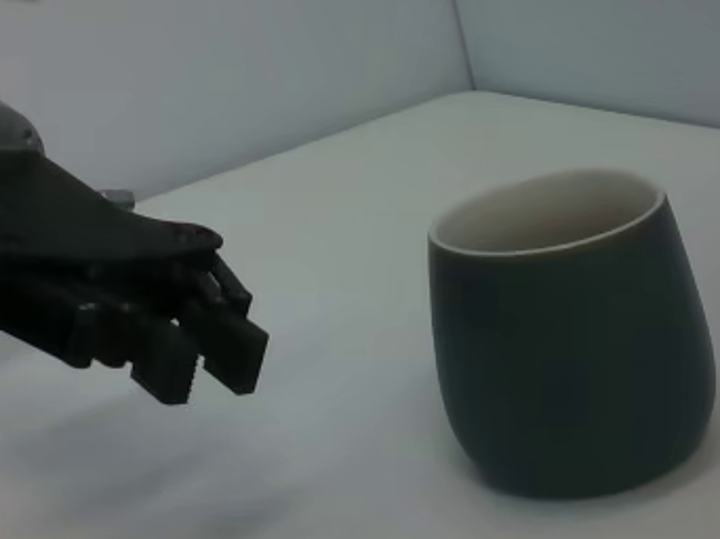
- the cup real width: 9.3 centimetres
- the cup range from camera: 41.3 centimetres
